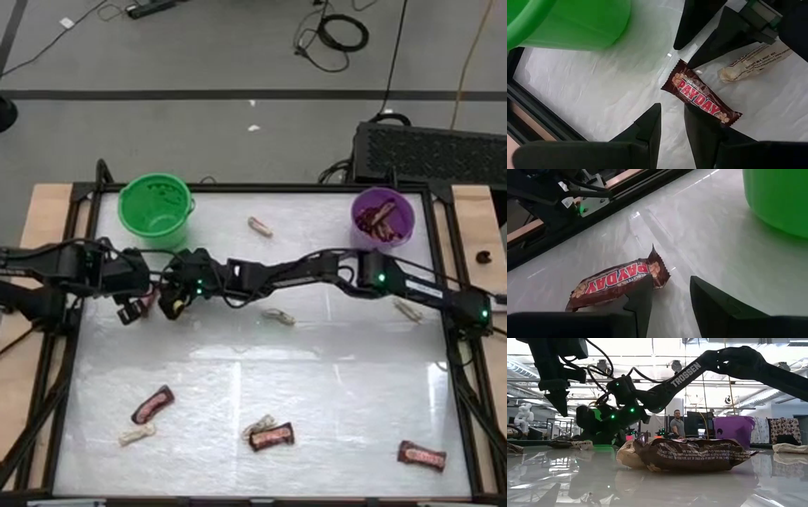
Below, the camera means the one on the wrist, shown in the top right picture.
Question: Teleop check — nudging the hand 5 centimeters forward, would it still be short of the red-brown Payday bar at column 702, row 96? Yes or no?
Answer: Yes

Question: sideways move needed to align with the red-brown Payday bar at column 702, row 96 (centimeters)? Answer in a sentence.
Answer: Measured sideways from the fingers, the position of the red-brown Payday bar at column 702, row 96 is 4.4 centimeters right.

